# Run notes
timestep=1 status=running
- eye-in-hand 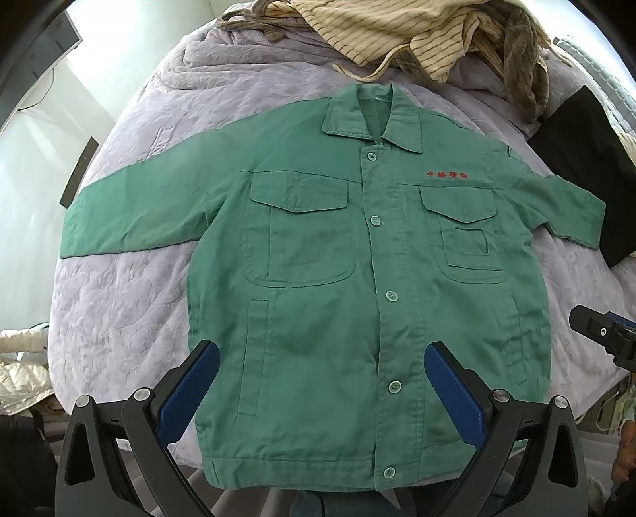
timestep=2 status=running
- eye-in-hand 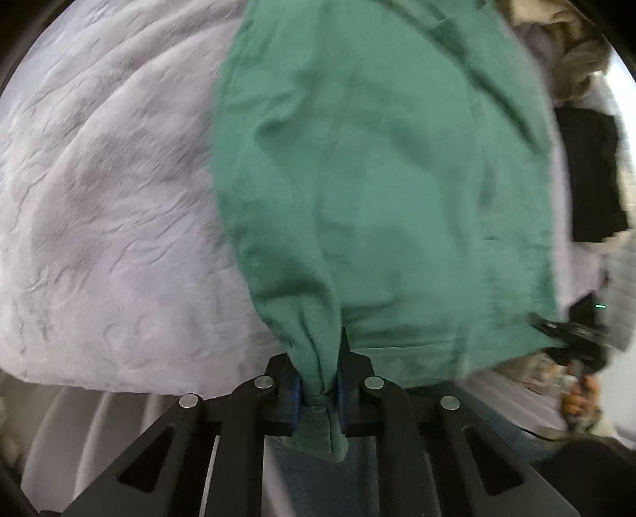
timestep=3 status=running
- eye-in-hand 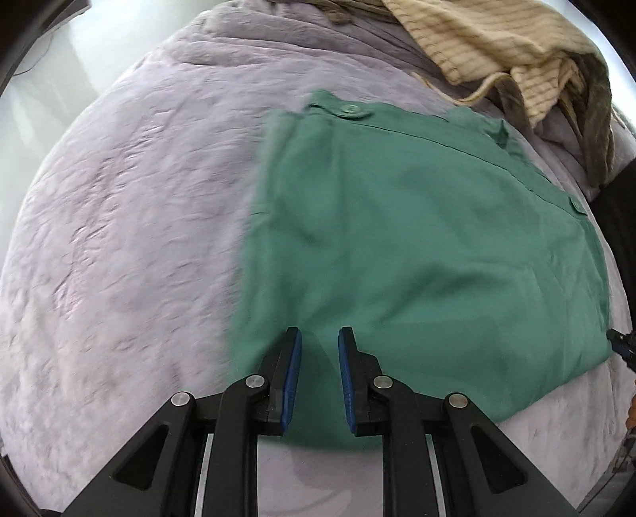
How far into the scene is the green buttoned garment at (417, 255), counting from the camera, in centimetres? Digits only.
14.9
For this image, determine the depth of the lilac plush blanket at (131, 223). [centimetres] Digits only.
16.3
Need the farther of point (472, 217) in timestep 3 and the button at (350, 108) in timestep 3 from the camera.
button at (350, 108) in timestep 3
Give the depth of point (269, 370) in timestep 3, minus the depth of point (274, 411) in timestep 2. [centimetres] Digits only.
2.1
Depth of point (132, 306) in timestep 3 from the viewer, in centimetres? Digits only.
14.1
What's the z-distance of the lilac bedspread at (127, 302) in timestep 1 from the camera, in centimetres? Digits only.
29.7
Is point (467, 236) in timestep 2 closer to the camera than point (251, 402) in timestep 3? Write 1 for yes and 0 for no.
0
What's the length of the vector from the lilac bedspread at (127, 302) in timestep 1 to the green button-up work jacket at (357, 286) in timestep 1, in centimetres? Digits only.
34.9
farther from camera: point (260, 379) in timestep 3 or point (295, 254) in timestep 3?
point (295, 254) in timestep 3
